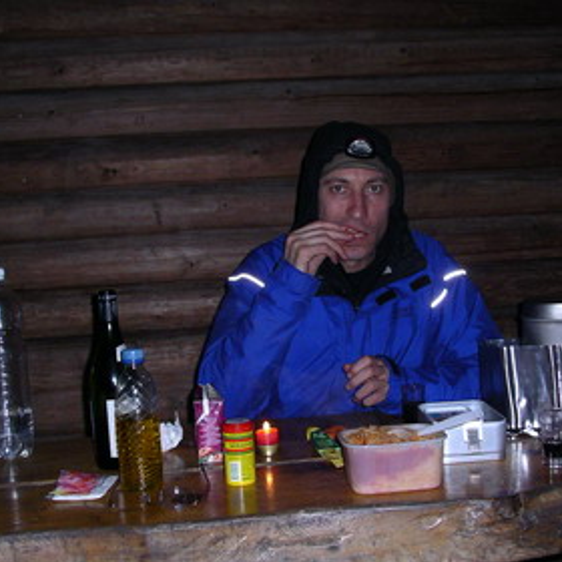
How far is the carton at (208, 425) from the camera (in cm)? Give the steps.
Edges: (207, 384), (209, 465)
True span ≈ 13.0 cm
Apparent span = √((209 - 207)² + (465 - 384)²) = 81 px
Focal length ≈ 960 px
Depth = focal length · true span / apparent span = 960 · 13.0 / 81 = 154.1 cm
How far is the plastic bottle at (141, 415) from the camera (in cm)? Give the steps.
Edges: (133, 347), (142, 500)
True span ≈ 21.6 cm
Apparent span = √((142 - 133)² + (500 - 347)²) = 153 px
Depth = focal length · true span / apparent span = 960 · 21.6 / 153 = 135.5 cm
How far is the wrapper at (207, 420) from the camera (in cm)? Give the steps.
Edges: (206, 384), (211, 465)
True span ≈ 13.0 cm
Apparent span = √((211 - 206)² + (465 - 384)²) = 81 px
Depth = focal length · true span / apparent span = 960 · 13.0 / 81 = 154.1 cm
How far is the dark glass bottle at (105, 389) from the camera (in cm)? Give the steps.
Edges: (109, 289), (98, 466)
True span ≈ 28.4 cm
Apparent span = √((109 - 98)² + (466 - 289)²) = 177 px
Depth = focal length · true span / apparent span = 960 · 28.4 / 177 = 154.0 cm
